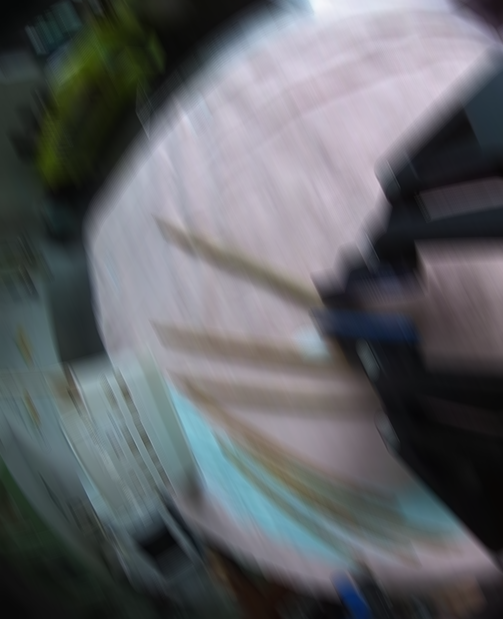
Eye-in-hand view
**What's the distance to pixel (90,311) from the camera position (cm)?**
53.4 centimeters

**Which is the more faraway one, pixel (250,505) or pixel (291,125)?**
pixel (250,505)

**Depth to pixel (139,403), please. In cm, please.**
23.4 centimeters

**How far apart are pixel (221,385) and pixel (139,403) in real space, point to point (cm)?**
12.1 centimeters

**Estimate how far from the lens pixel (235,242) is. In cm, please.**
16.1 centimeters

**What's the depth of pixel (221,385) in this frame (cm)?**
19.6 centimeters

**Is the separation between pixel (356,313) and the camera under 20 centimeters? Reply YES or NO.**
YES

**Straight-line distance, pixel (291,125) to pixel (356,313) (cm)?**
12.3 centimeters

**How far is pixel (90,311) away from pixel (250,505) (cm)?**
60.8 centimeters

